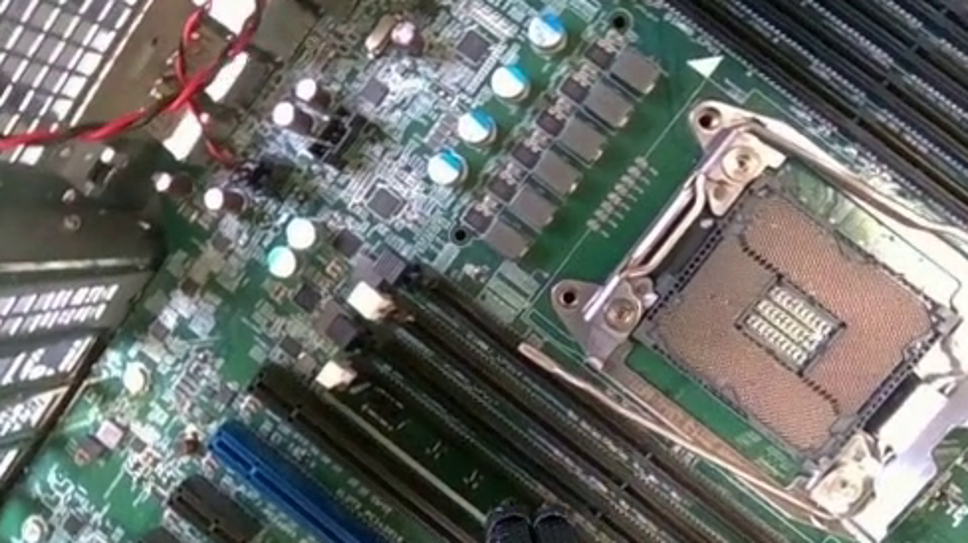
estimated width of the processor socket at (792, 329)	59 mm
the processor socket at (792, 329) z-depth	194 mm
